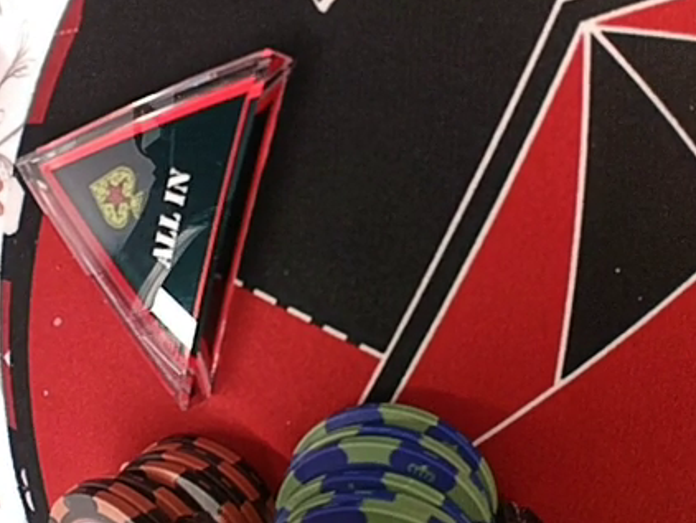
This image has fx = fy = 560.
The point at <129, 63> lies at roughly 4.3in from the camera.
The camera is separated from the point at <644, 190> by 3.2in.
The z-distance from the camera to the point at <385, 439> is 3.5in.
The camera is separated from the point at <668, 348> by 3.2in.
Straight-line distance, the point at <131, 157> to the point at <644, 190>: 3.7in.
Relative to the camera, the point at <131, 157> sits at a depth of 4.1in.
The point at <365, 56> lies at a distance from the point at <385, 439> of about 2.5in.
